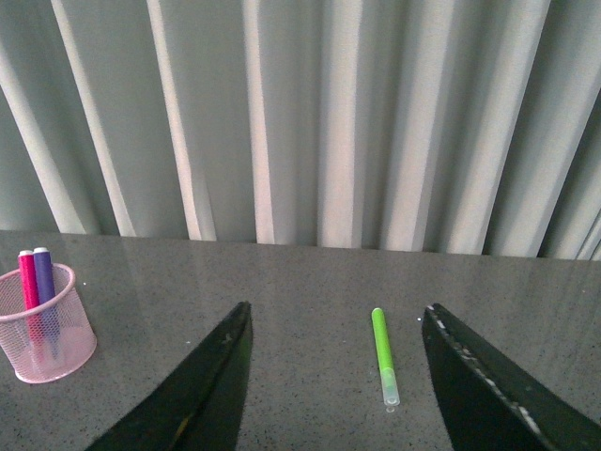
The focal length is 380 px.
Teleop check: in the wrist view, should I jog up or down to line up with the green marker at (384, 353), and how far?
Down: 26.2cm
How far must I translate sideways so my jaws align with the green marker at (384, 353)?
Right: 8.6cm
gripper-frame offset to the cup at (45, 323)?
Left: 26.4cm, down: 19.7cm, forward: 19.7cm
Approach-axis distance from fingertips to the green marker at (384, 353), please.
22.0cm
